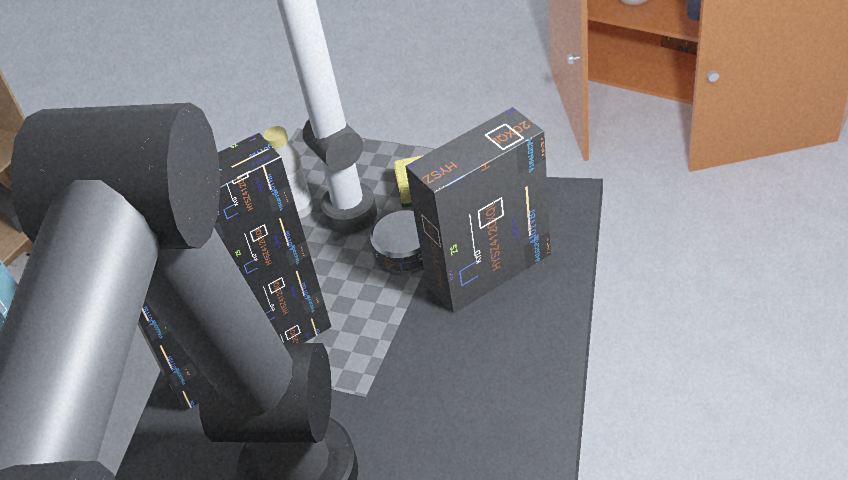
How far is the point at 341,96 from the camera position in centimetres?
310.6

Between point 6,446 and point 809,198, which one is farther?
point 809,198

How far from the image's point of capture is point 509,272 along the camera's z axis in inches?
51.29

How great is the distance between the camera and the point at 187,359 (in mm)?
1184

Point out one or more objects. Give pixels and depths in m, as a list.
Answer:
- can [397, 242]: 1.333 m

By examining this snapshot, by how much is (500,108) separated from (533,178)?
1.781m

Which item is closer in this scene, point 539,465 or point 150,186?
point 150,186

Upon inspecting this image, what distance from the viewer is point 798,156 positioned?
269.1 centimetres

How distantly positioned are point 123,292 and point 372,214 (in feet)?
2.536

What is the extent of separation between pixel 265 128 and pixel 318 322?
1.852 metres

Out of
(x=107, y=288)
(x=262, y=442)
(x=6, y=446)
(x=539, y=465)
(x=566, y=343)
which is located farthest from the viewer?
(x=566, y=343)

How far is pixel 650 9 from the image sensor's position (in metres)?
2.837

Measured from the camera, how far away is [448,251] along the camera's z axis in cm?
120.8

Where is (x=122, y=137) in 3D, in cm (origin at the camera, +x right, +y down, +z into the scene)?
(-19.4, -6.6, 66.9)

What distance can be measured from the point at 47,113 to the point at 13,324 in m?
0.162

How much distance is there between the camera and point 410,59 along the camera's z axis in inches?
125.66

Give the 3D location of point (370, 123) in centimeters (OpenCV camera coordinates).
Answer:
(-15.5, -33.7, 300.1)

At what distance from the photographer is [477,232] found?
1.220 m
